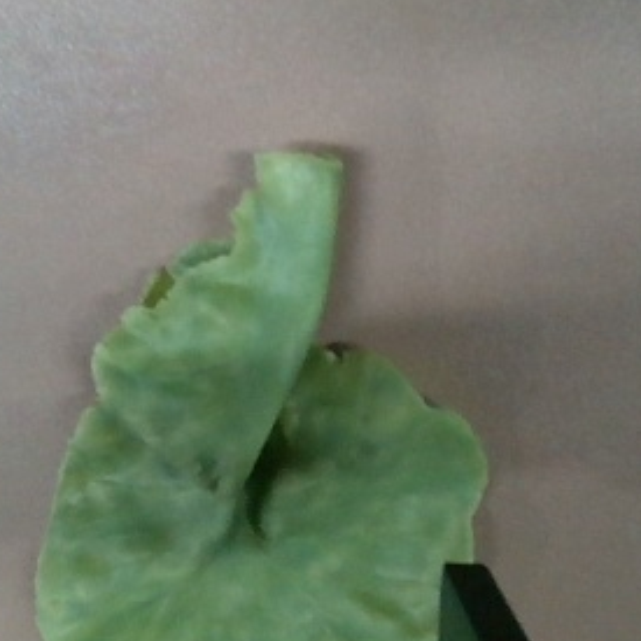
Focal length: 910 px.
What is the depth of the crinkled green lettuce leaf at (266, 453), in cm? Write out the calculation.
Real size ≈ 8.8 cm
Edges: (94, 405), (471, 511)
Size in pixels = sqrt((471 - 94)^2 + (511 - 405)^2) = 392 px
Depth = focal length * real size / size in pixels = 910 * 8.8 / 392 = 20.4 cm
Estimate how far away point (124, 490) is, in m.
0.211
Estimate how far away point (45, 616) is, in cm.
21.8
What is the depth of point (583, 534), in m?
0.207
